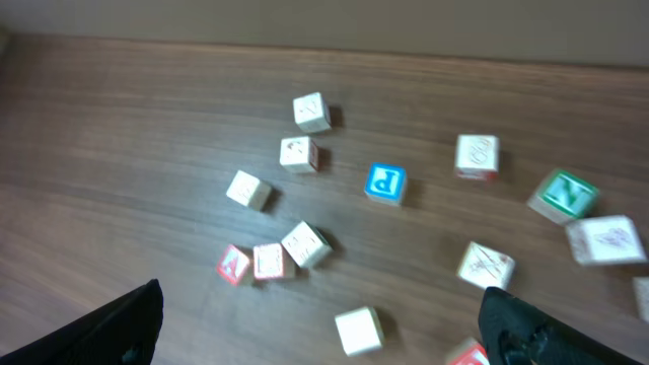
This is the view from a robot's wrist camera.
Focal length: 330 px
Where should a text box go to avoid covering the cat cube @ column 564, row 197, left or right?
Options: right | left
left

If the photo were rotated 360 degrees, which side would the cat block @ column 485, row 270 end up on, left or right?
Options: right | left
right

